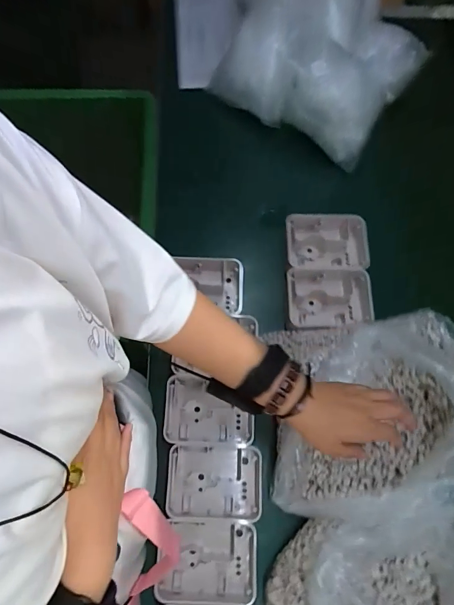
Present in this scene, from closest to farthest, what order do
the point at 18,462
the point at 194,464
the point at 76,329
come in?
the point at 18,462
the point at 76,329
the point at 194,464

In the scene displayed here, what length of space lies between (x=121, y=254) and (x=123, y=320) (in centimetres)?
6.6

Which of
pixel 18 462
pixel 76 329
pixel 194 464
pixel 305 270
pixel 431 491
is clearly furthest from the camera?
pixel 305 270

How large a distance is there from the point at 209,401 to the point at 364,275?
320 mm

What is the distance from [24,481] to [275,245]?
886 mm

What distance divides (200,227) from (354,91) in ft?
1.546

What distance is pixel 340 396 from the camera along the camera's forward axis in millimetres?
406

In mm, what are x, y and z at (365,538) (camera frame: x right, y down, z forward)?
(162, 281, 417)

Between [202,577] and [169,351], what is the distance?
33.1 cm

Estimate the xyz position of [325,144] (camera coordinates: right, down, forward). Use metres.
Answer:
(0.175, -0.274, 0.750)

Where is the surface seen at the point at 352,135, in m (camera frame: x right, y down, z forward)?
(0.212, -0.274, 0.716)

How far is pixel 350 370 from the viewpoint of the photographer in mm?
476

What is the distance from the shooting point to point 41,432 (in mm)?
182

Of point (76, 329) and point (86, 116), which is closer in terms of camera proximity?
point (76, 329)

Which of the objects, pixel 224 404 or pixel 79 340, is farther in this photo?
pixel 224 404

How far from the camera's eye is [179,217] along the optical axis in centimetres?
102.1

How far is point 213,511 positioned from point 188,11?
3.437 feet

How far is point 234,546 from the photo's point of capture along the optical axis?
1.573ft

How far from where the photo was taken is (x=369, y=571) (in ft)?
1.430

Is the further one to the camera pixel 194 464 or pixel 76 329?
pixel 194 464

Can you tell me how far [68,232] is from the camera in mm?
229

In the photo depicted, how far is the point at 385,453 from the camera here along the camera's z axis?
498 millimetres

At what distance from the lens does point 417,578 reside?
451mm
